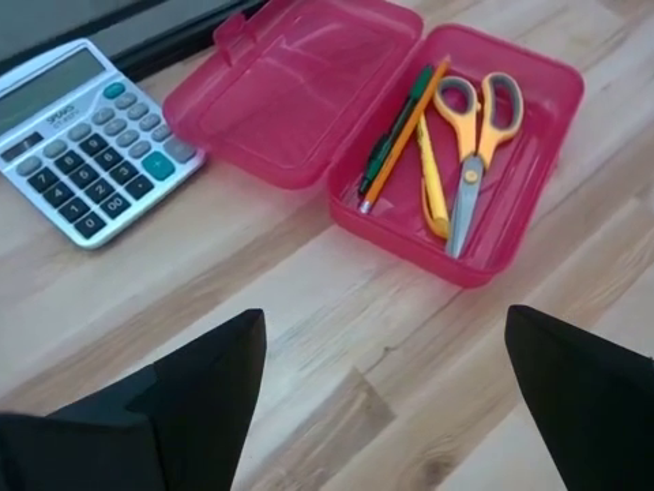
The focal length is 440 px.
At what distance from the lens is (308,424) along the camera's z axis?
268 millimetres

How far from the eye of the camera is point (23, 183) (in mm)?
325

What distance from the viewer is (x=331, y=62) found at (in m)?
0.40

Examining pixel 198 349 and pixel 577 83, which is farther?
pixel 577 83

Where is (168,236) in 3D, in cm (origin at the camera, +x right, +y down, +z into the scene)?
(-11.6, -0.6, 32.9)

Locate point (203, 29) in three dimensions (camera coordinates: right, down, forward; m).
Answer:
(-0.114, -0.200, 0.414)

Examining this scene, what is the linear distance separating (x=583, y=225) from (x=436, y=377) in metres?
0.17

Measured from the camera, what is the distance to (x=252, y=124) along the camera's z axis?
1.186ft

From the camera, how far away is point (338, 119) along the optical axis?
370 millimetres

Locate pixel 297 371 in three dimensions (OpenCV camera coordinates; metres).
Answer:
(-0.018, 0.081, 0.283)

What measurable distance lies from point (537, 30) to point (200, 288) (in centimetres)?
40.7

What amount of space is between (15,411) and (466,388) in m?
0.28

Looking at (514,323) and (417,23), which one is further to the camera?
(417,23)

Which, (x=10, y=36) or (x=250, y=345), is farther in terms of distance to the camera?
(x=10, y=36)

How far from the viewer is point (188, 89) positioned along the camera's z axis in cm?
35.6

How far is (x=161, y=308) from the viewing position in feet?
0.99

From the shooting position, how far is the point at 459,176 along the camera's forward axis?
0.34m

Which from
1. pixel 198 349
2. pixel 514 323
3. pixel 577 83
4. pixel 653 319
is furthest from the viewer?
pixel 577 83

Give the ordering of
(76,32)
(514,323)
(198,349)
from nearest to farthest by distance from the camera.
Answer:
(198,349)
(514,323)
(76,32)

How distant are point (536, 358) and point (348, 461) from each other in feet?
0.66

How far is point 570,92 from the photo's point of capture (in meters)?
0.36

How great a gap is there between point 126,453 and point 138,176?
314 millimetres

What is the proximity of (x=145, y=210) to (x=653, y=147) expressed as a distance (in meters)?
0.42
